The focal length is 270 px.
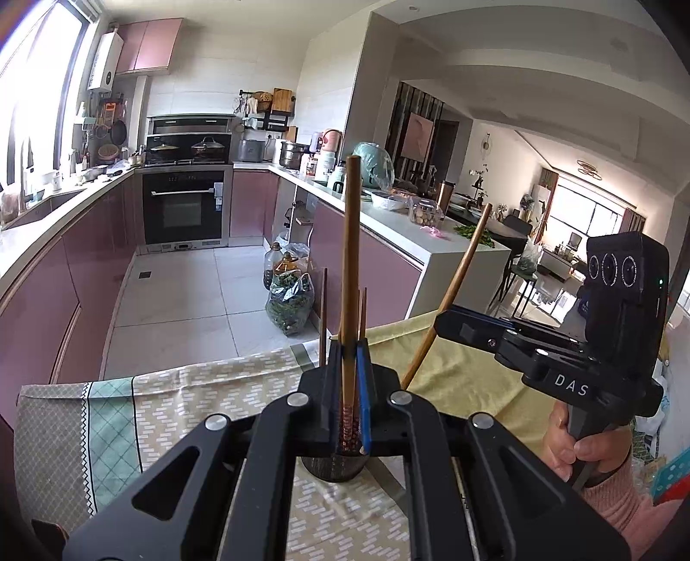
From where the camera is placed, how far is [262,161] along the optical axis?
227.4 centimetres

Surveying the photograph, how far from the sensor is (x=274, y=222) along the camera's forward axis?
219.2cm

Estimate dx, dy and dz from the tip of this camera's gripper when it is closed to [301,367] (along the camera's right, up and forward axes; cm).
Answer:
(-7.3, -10.7, 27.7)

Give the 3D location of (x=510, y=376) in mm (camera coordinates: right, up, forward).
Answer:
(343, -205, 452)

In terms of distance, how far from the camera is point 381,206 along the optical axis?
1.178 metres

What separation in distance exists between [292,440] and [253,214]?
2524 millimetres

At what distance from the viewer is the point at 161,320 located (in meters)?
1.342

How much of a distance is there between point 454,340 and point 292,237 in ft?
5.915

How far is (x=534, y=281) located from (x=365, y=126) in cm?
199.7

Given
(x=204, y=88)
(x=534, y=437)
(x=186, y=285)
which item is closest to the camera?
(x=534, y=437)

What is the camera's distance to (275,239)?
2.188 meters

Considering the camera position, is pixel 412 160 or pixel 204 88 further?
pixel 412 160

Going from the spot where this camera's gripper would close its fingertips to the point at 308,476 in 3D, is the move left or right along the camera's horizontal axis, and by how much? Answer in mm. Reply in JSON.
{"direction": "left", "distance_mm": 45}

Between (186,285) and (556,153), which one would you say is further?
(556,153)

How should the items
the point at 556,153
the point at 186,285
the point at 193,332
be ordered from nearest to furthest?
the point at 193,332, the point at 186,285, the point at 556,153

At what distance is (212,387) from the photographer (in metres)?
0.323

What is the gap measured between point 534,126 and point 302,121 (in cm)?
348.5

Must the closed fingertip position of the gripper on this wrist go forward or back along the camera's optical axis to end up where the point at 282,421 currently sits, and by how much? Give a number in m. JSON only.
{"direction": "back", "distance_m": 0.062}

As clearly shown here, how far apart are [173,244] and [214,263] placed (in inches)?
20.18

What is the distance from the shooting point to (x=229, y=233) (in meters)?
2.304

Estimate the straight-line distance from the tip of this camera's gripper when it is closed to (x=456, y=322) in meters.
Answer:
0.075

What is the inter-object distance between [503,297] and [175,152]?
3600 millimetres

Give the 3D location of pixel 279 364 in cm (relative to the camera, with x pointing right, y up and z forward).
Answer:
(-10.8, -13.7, 40.2)

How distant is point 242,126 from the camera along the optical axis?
2.237 metres

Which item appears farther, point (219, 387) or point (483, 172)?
point (483, 172)

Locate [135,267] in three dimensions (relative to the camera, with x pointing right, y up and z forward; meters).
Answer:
(-1.783, 0.100, 1.715)

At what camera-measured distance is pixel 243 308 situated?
1646mm
